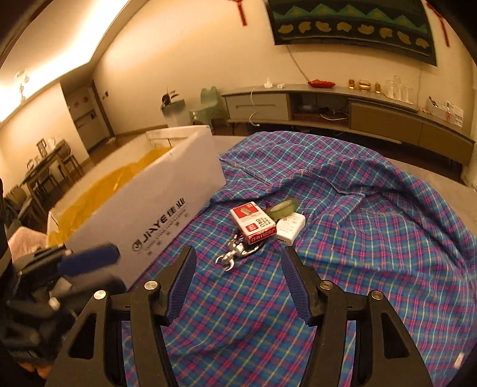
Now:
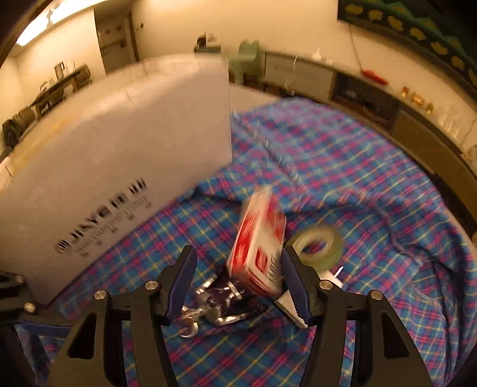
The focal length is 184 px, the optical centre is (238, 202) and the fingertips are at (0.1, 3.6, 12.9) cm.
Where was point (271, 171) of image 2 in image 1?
[250, 181]
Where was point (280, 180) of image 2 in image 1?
[257, 183]
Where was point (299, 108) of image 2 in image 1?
[260, 138]
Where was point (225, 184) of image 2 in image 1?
[226, 193]
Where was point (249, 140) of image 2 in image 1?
[232, 168]
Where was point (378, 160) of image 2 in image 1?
[316, 151]
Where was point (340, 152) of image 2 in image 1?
[291, 156]
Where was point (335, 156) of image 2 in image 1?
[288, 160]
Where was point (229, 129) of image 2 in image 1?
[220, 164]
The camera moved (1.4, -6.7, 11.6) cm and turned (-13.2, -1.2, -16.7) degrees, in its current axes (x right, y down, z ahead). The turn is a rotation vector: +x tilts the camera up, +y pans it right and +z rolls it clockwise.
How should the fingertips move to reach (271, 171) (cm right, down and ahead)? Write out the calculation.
Same point in image 1: (250, 181)
Lens distortion: small
Without the rotation = (250, 181) rotated by (13.2, 1.2, 16.7) degrees = (267, 142)
Shift in y = 142 - 171 = -29 px
Pixels from centre = 142 - 202 = -60 px
Depth = (focal length * move down - pixels from centre * move ahead) / shift = (184 * (-6.7) - (-60) * 11.6) / (-29) = (-1232.8 - (-696)) / (-29) = -536.8 / (-29) = 18.5 cm
Right of the camera = (x - centre x) * depth / focal length = (271 - 238) * 18.5 / 184 = 3.3 cm
Down from the camera = (y - centre y) * depth / focal length = (171 - 202) * 18.5 / 184 = -3.1 cm
From the fingertips = (right, down, depth) - fingertips = (3.3, -3.1, 18.5) - (0.1, 3.6, 12.9) = (3.2, -6.7, 5.6) cm
Between the fingers? no
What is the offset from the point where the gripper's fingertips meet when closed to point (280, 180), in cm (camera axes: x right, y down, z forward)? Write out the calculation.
Same point in image 1: (257, 183)
Lens distortion: small
Without the rotation = (257, 183) rotated by (13.2, 1.2, 16.7) degrees = (273, 146)
Shift in y = 146 - 180 = -34 px
Pixels from centre = 146 - 202 = -56 px
Depth = (focal length * move down - pixels from centre * move ahead) / shift = (184 * (-6.7) - (-56) * 11.6) / (-34) = (-1232.8 - (-649.6)) / (-34) = -583.2 / (-34) = 17.2 cm
Right of the camera ~ 4.1 cm
Down from the camera ~ -2.0 cm
From the fingertips = (right, down, depth) - fingertips = (4.1, -2.0, 17.2) - (0.1, 3.6, 12.9) = (4.0, -5.6, 4.3) cm
Between the fingers? no
